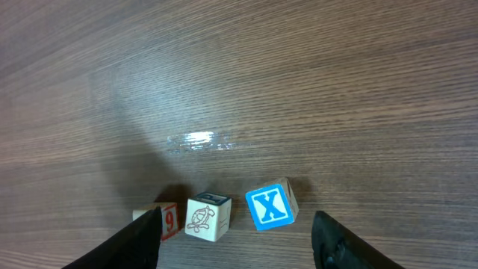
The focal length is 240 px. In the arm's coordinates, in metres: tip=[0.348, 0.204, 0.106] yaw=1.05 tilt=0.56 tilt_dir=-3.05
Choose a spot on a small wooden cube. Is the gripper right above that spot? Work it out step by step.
Small wooden cube: at (271, 199)
Where the gripper would land: (277, 184)
Gap right in the image ≈ -0.004 m
Gap up in the image ≈ -0.011 m
Image right, in the arm's axes = (cos(yaw), sin(yaw)) = (cos(1.05), sin(1.05)) = (0.498, 0.867)
Image up, in the arm's axes = (-sin(yaw), cos(yaw)) = (-0.867, 0.498)
Move = gap right × image right + gap up × image up = -0.004 × (0.498, 0.867) + (-0.011) × (-0.867, 0.498) = (0.008, -0.009) m
Target = tip + move = (0.348, 0.204) + (0.008, -0.009) = (0.356, 0.195) m
Length of the move = √(0.008² + (-0.009)²) = 0.012 m
Lined up (within 0.02 m)? 0.012 < 0.02, so yes
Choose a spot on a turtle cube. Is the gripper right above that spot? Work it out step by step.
Turtle cube: at (208, 215)
Where the gripper would land: (277, 184)
Gap right in the image ≈ -0.057 m
Gap up in the image ≈ -0.029 m
Image right, in the arm's axes = (cos(yaw), sin(yaw)) = (cos(1.05), sin(1.05)) = (0.498, 0.867)
Image up, in the arm's axes = (-sin(yaw), cos(yaw)) = (-0.867, 0.498)
Move = gap right × image right + gap up × image up = -0.057 × (0.498, 0.867) + (-0.029) × (-0.867, 0.498) = (-0.003, -0.064) m
Target = tip + move = (0.348, 0.204) + (-0.003, -0.064) = (0.345, 0.140) m
Length of the move = √((-0.003)² + (-0.064)²) = 0.064 m
Lined up (within 0.02 m)? 0.064 ≥ 0.02, so no
